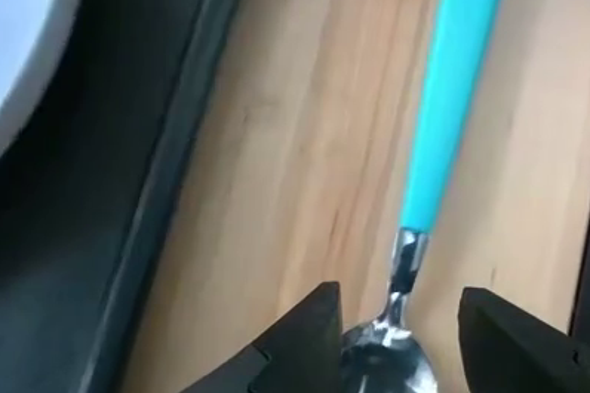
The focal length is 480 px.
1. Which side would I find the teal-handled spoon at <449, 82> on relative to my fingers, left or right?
Right.
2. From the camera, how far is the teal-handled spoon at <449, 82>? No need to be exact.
15 centimetres.
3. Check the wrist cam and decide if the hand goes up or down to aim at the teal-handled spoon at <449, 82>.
Up.
